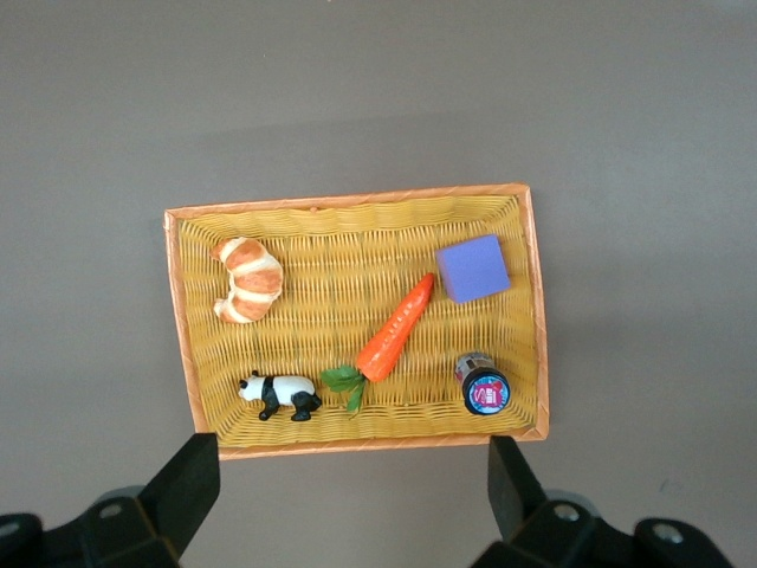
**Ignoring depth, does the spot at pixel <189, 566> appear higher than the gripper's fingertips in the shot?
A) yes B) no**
B) no

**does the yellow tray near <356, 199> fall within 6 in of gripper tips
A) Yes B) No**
B) No

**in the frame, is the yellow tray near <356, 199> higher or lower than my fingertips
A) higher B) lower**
A) higher

